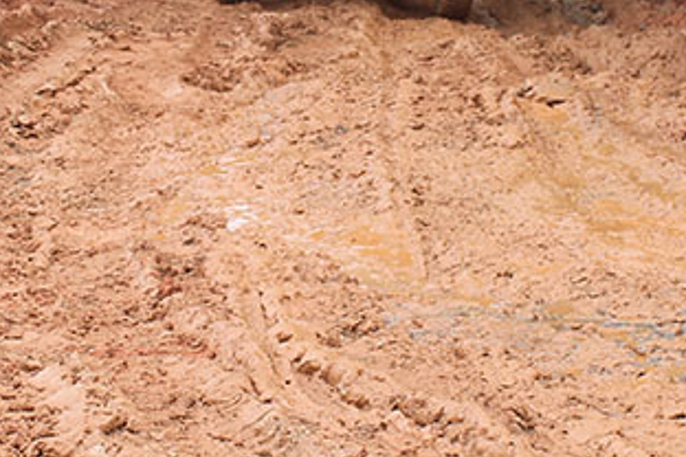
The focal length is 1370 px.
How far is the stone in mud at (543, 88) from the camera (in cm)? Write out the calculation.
Edge pixels: (523, 83), (575, 96)
True size ≈ 35.9 cm
Size in pixels = sqrt((575 - 523)^2 + (96 - 83)^2) = 54 px
Depth = focal length * true size / size in pixels = 1370 * 35.9 / 54 = 910.8 cm
